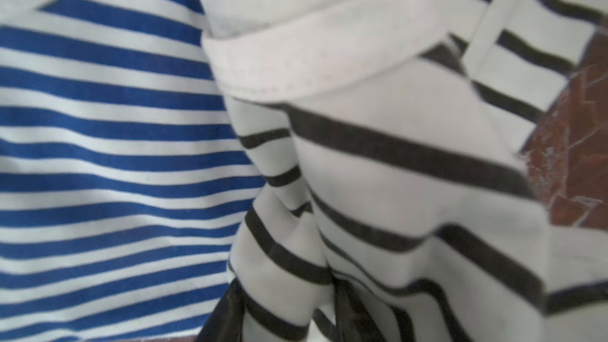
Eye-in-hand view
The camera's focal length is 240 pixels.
left-right and up-down from the gripper axis to the folded blue-striped garment at (x=81, y=138) - 0.061 m to the left, 0.059 m up
